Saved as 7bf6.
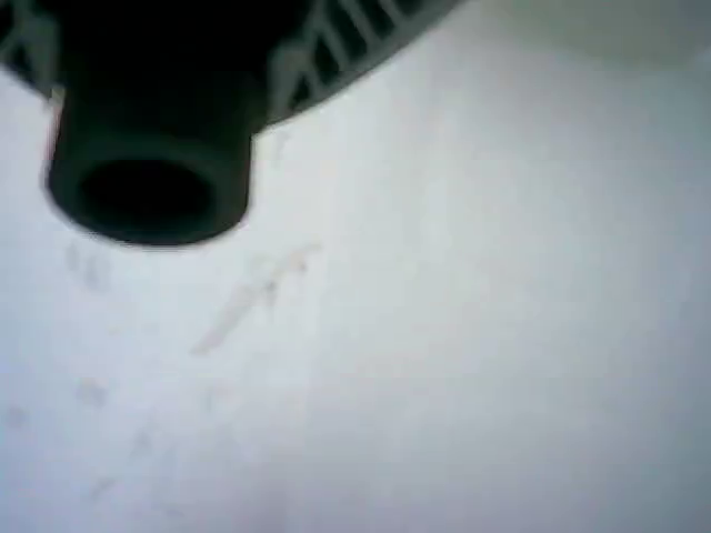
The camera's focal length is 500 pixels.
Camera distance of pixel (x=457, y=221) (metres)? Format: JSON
{"result_m": 0.223}
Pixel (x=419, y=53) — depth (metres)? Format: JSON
{"result_m": 0.207}
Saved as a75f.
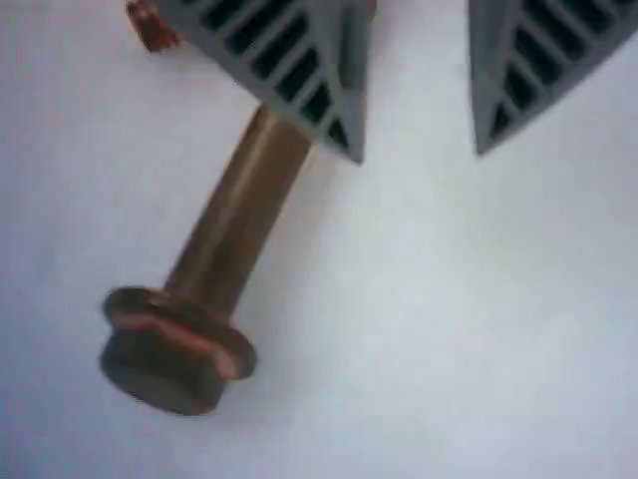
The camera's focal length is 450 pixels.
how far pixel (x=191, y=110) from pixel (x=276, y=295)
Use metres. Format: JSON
{"result_m": 0.076}
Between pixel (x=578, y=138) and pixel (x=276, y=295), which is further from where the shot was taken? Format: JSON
{"result": "pixel (x=276, y=295)"}
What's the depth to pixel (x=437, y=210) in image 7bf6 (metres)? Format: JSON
{"result_m": 0.221}
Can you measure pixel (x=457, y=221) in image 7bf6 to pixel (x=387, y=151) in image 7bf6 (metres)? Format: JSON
{"result_m": 0.044}
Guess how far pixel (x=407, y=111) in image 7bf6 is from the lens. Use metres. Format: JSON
{"result_m": 0.211}
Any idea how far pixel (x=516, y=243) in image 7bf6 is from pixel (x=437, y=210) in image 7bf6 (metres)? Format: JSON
{"result_m": 0.040}
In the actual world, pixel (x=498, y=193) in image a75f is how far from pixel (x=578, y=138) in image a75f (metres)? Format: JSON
{"result_m": 0.029}
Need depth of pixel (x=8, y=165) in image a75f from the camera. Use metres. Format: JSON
{"result_m": 0.174}
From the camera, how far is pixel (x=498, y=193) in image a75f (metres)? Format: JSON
{"result_m": 0.155}
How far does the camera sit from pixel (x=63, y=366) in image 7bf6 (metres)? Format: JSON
{"result_m": 0.226}
